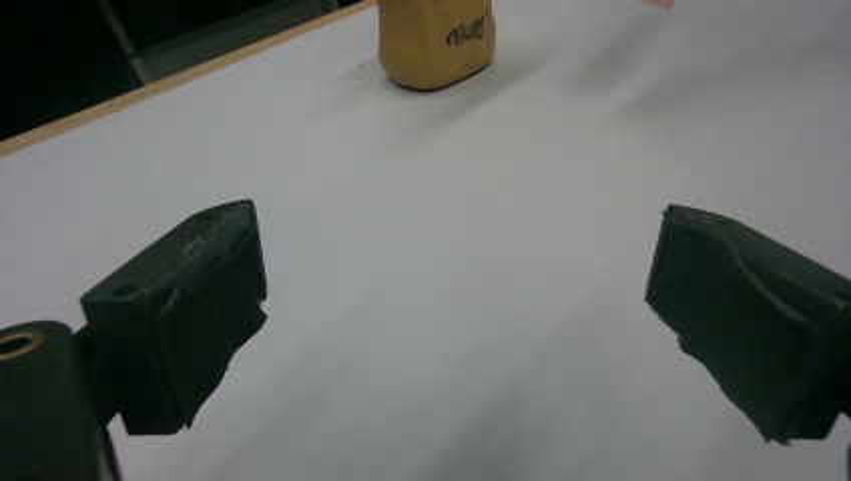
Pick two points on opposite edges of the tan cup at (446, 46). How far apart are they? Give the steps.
Actual span: about 8.0 cm
Edges: (380, 46), (494, 46)
Span in the image = 494 - 380 = 114 px
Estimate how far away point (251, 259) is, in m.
0.09
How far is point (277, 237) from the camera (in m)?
0.21
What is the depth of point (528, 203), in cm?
20.7
